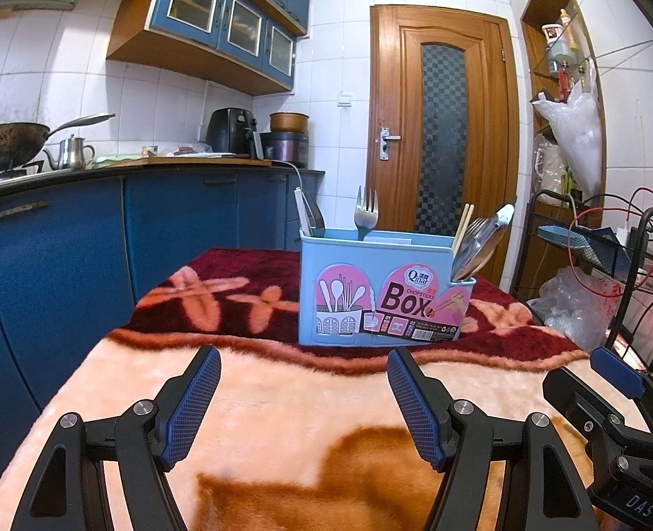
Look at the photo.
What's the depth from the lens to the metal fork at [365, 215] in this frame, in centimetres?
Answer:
About 30.1 cm.
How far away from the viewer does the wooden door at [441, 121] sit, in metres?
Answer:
About 1.280 m.
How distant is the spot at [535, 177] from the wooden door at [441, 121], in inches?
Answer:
About 22.3 in.
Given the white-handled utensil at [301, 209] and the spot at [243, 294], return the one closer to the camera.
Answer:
The white-handled utensil at [301, 209].
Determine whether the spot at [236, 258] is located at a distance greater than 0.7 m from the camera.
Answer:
No.
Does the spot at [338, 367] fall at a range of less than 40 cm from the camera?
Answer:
Yes.
